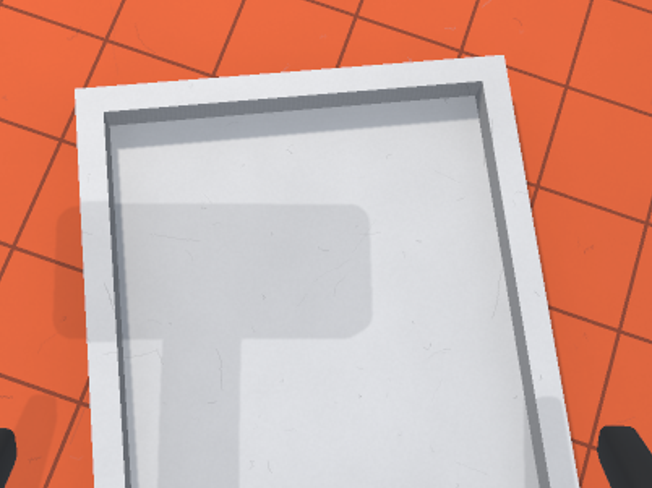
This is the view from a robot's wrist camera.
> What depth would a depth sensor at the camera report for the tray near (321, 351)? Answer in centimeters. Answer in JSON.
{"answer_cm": 22.3}
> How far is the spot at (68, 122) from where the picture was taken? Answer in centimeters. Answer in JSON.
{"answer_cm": 23.6}
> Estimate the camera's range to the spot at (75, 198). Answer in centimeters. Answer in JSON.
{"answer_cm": 23.2}
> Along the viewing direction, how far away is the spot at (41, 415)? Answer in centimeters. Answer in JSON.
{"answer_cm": 21.9}
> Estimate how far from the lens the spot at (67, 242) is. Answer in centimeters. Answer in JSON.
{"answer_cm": 22.9}
